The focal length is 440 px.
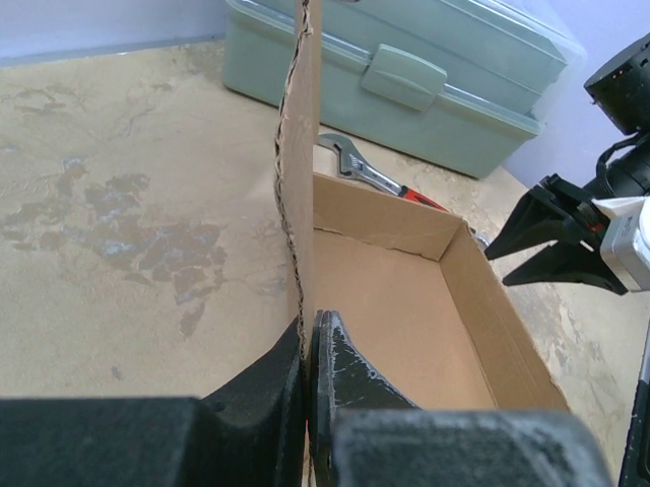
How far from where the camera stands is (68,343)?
0.996ft

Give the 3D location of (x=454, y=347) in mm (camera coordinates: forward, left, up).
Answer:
(400, -121, -97)

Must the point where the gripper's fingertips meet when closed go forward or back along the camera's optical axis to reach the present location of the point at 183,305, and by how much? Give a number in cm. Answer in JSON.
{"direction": "forward", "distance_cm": 20.3}

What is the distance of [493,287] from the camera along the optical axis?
398mm

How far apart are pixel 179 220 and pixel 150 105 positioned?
16.6 centimetres

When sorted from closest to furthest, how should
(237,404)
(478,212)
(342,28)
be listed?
(237,404) → (342,28) → (478,212)

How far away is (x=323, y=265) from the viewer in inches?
16.35

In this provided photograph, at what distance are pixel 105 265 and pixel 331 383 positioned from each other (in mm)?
312

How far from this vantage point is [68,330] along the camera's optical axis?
30.9 centimetres

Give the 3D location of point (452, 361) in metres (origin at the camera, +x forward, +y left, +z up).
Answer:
(0.388, -0.115, -0.107)

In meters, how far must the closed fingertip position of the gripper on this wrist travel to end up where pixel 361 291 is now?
0.26

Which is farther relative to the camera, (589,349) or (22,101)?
(589,349)

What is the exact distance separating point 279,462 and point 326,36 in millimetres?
493

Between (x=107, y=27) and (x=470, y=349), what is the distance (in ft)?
1.80

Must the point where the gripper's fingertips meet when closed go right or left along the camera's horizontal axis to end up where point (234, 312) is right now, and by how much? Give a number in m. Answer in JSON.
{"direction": "left", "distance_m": 0.073}

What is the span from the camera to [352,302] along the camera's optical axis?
395mm

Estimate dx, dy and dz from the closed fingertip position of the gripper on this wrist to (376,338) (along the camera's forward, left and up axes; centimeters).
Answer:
(22.8, -4.7, -5.7)

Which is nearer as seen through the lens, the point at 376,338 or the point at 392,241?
the point at 376,338

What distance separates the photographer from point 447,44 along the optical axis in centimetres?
49.0

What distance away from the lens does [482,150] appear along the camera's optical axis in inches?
23.42

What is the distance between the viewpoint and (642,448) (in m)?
0.43

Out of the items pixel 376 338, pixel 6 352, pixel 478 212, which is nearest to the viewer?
pixel 6 352

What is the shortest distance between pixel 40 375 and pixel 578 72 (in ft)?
2.44

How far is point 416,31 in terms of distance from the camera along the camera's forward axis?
1.581 ft

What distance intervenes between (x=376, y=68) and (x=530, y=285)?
1.070 ft

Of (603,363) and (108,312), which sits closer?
(108,312)

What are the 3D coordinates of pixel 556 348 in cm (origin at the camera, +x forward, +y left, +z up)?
(48.3, -26.4, -12.0)
